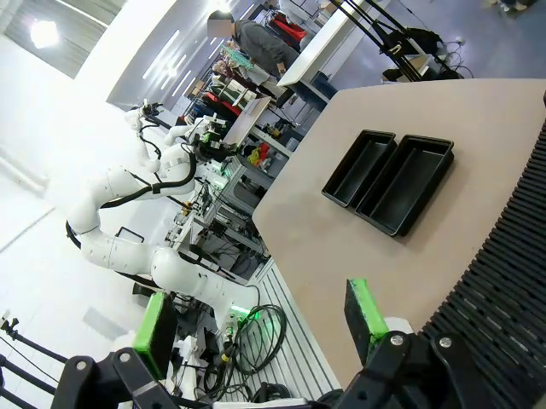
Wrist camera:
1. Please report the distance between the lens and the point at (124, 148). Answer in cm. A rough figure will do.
381 centimeters
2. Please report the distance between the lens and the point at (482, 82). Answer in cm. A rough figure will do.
47 centimeters
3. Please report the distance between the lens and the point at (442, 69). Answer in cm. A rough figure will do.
175 centimeters
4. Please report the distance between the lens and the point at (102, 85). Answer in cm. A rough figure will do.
343 centimeters
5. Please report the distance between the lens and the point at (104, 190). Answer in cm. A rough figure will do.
88 centimeters
